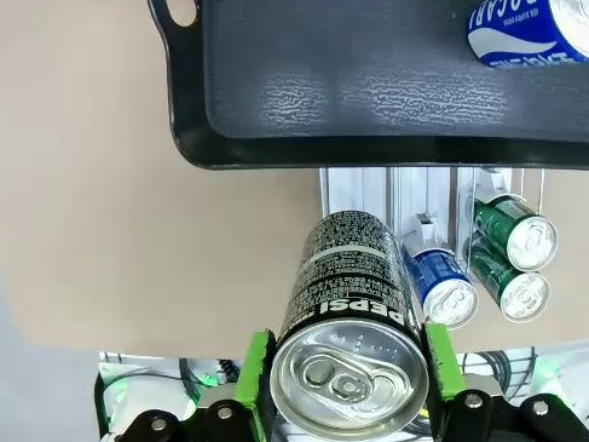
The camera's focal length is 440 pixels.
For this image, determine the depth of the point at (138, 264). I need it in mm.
541 mm
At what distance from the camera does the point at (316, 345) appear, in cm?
12.6 cm
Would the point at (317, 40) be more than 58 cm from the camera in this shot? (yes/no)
no
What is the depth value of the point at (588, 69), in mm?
262 mm
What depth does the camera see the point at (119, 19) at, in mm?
453 mm
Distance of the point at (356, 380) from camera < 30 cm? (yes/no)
yes
